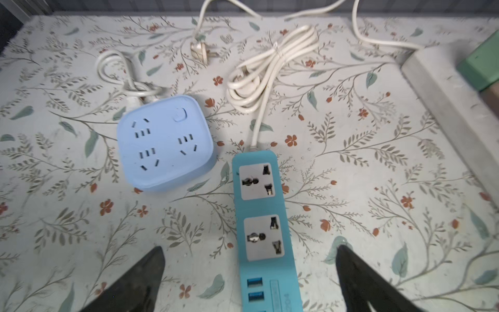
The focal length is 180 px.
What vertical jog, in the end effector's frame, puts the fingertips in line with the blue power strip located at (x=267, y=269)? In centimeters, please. down: 6
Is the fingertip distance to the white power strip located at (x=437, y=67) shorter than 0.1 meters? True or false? false
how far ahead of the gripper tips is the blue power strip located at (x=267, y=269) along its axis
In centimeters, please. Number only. 3
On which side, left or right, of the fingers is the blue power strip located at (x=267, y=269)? right
